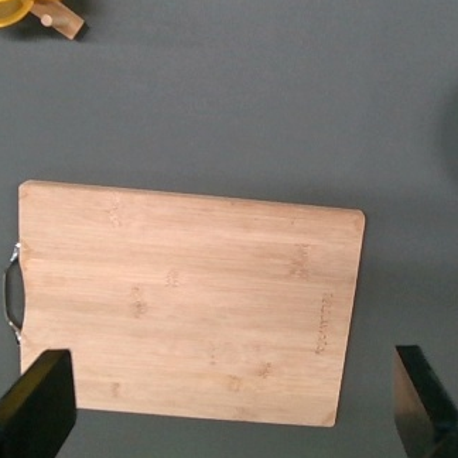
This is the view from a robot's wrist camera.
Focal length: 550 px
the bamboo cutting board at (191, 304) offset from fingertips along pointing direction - 37.6 cm
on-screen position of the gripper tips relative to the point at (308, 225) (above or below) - below
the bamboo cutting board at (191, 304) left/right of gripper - left
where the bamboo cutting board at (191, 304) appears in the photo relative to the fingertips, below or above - above
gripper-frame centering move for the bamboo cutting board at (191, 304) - left 6.9 cm; down 10.0 cm
